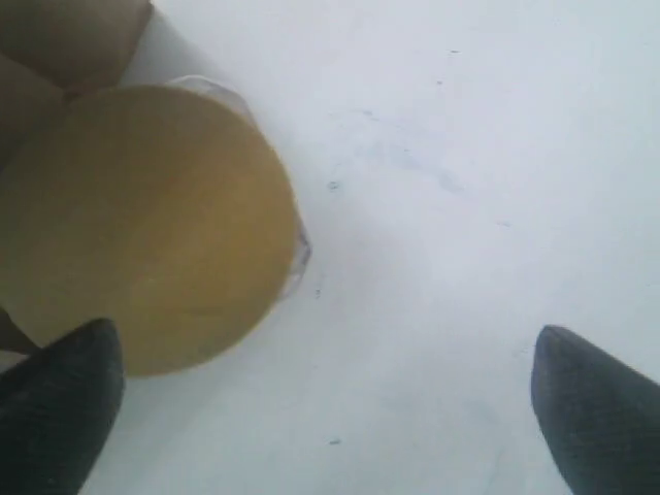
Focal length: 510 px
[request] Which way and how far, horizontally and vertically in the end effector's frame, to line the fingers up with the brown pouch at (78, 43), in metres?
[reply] left by 0.105 metres and up by 0.068 metres
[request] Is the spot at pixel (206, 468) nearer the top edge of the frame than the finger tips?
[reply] no
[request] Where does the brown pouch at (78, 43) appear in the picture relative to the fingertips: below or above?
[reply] above
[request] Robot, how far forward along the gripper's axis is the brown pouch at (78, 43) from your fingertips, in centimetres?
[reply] ~13.3 centimetres
